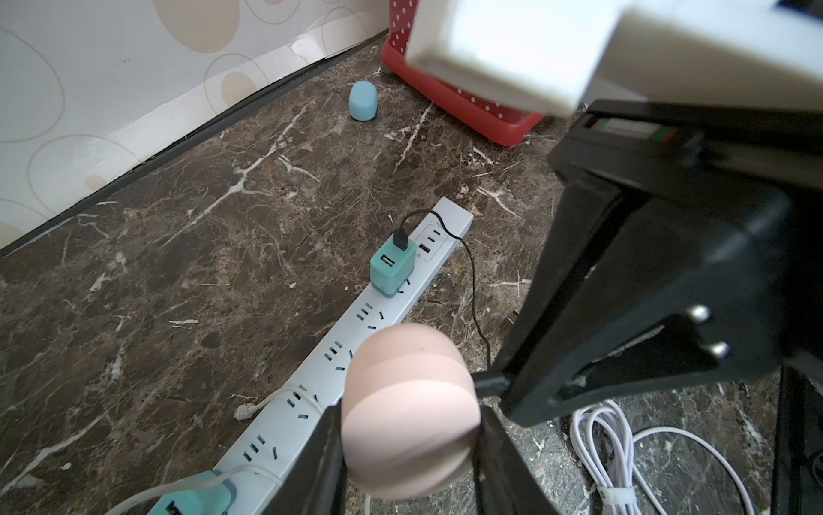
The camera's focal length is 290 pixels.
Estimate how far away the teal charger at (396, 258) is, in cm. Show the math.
Physical span ≈ 5.0 cm
Edges: (375, 287), (408, 242)
Span in the image = √((408 - 375)² + (287 - 242)²) = 56 px
Distance from the camera = focal length · physical span / span in the image = 290 · 5.0 / 56 = 25.9 cm
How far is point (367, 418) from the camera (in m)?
0.07
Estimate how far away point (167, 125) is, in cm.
39.9
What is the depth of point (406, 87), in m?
0.48
